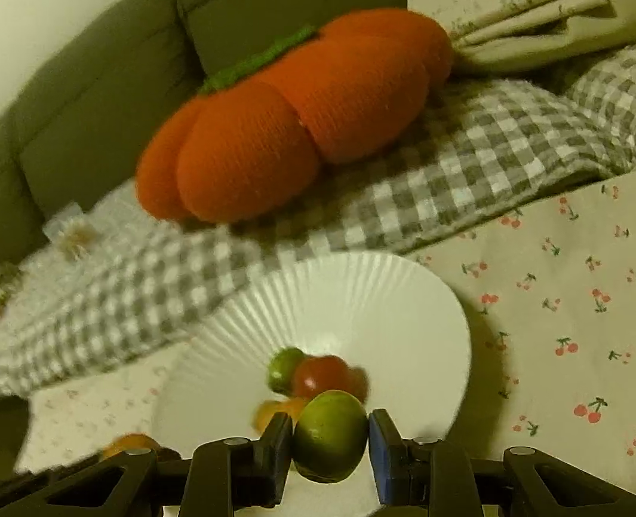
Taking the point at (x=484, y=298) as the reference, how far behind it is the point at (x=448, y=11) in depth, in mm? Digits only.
212
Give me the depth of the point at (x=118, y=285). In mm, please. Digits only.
456
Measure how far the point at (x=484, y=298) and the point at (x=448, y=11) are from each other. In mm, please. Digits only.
410
